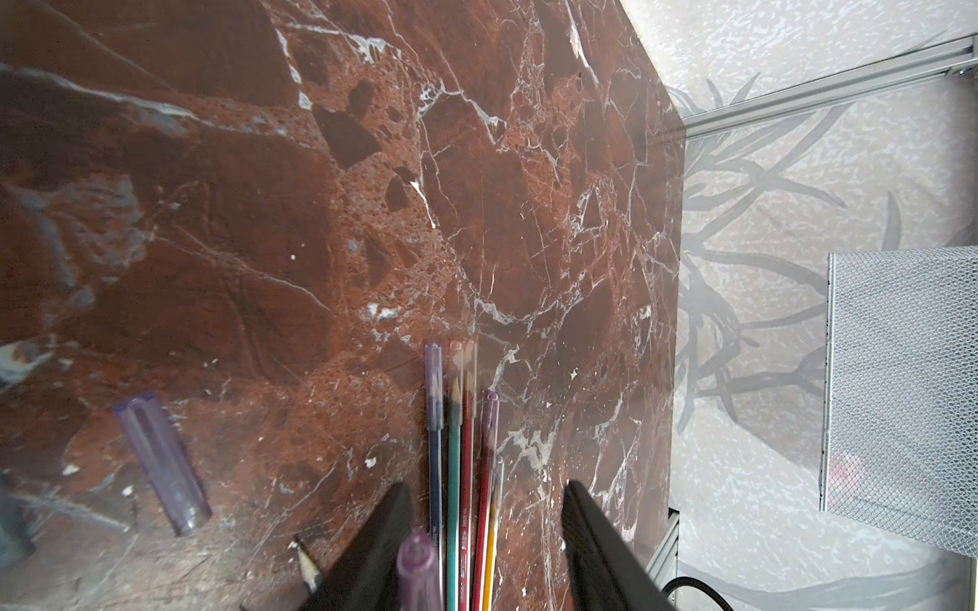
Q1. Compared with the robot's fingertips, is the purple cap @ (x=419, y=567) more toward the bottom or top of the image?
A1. Bottom

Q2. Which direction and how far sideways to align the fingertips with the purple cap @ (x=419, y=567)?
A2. Left 0.6 inches

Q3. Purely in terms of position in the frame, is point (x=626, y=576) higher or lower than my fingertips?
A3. Lower

